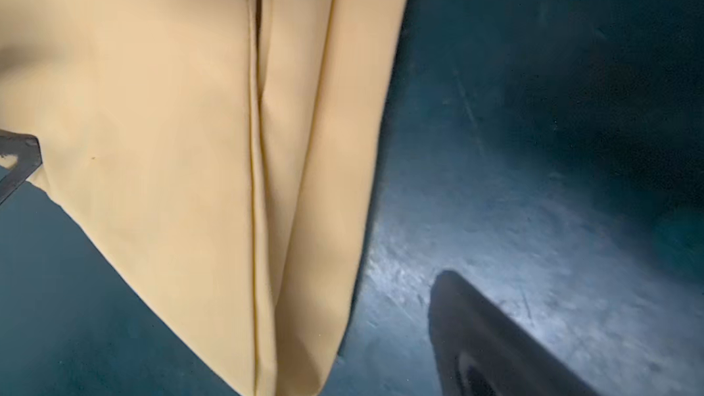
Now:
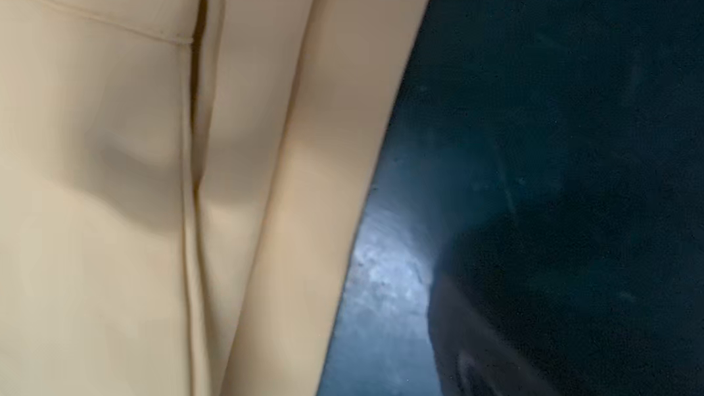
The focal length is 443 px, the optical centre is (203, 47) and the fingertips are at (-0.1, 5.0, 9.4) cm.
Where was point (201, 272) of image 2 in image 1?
[262, 153]
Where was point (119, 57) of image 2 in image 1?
[208, 2]
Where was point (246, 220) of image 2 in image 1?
[298, 116]
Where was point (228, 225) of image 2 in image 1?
[284, 119]
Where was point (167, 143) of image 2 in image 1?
[239, 59]
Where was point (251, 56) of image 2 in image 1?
out of view
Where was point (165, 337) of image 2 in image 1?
[235, 204]
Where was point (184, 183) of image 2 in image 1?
[251, 88]
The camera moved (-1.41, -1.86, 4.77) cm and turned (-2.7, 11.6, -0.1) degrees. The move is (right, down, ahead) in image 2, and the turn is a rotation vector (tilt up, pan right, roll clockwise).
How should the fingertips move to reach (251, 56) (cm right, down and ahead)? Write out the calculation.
Match in image 1: out of view, so can't triangulate
Depth by eye ≈ 10.1 cm
Right of the camera = (x - centre x) × depth / focal length = (251 - 203) × 10.1 / 443 = 1.1 cm
Down from the camera = (y - centre y) × depth / focal length = (56 - 47) × 10.1 / 443 = 0.2 cm
Offset = (right, down, depth) - fingertips = (1.1, 0.2, 10.1) - (-0.1, 5.0, 9.4) = (1.2, -4.8, 0.7) cm
Would the fingertips close on that exact spot? no
